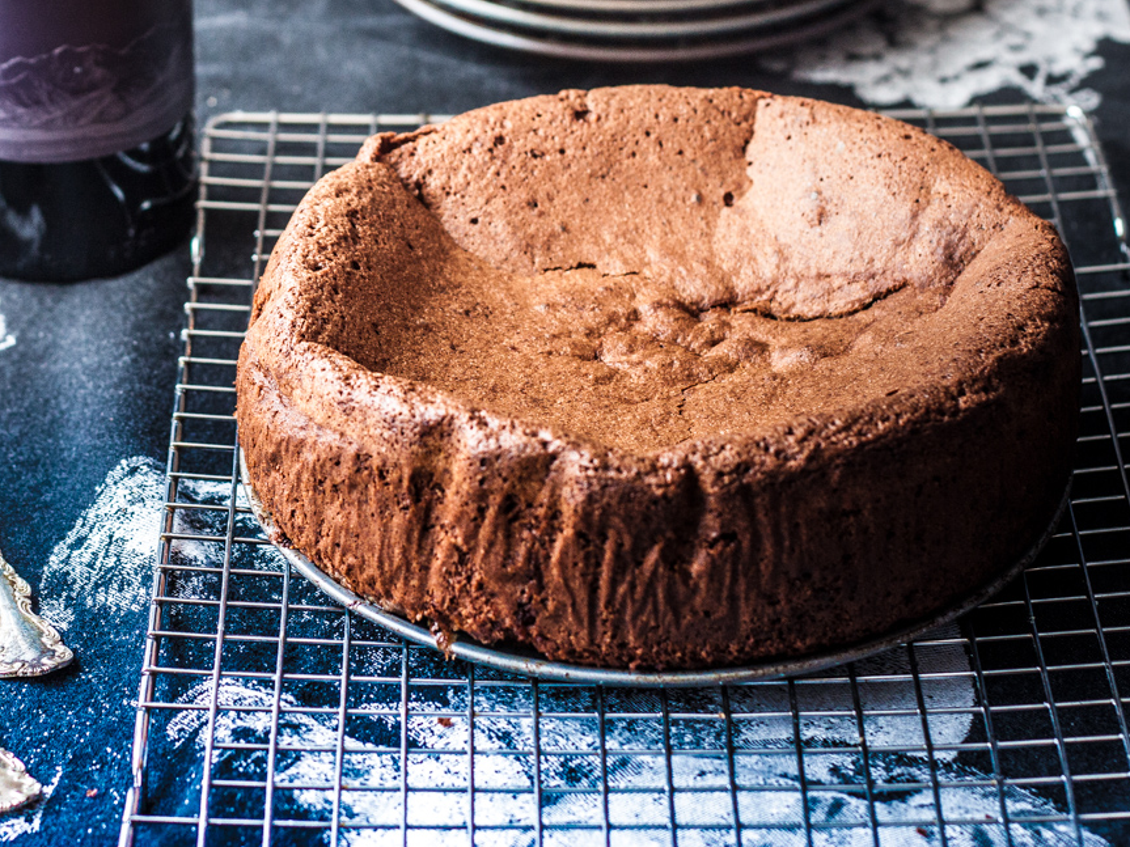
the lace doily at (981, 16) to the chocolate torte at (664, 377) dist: 29 centimetres
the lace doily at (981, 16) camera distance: 84 centimetres
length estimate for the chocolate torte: 21 centimetres
